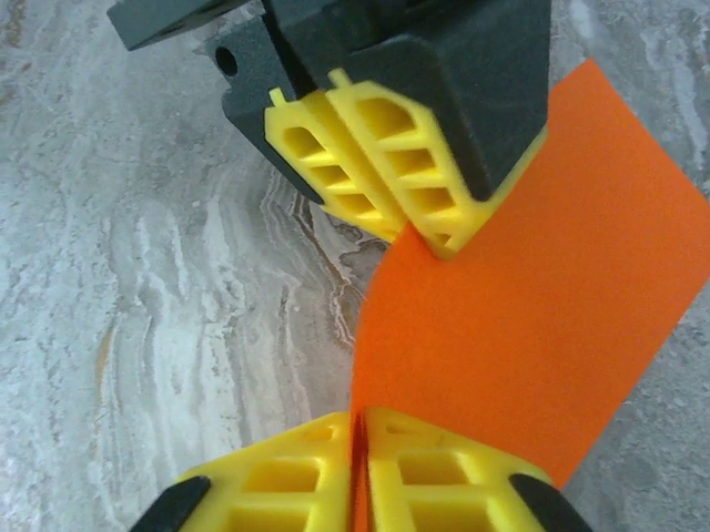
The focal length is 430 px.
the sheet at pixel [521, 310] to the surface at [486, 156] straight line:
7.5 cm
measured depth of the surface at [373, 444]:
7.3 cm
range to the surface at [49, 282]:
13.8 cm
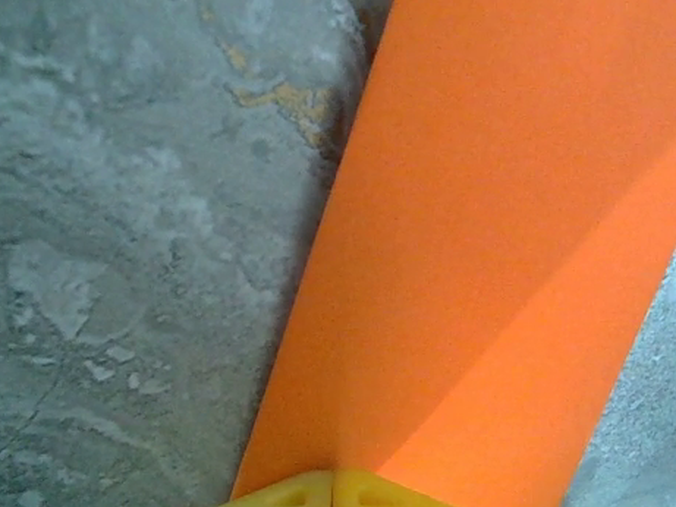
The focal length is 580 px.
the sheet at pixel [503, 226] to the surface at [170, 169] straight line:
5.5 cm
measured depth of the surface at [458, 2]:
7.4 cm
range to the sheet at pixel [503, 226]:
9.3 cm
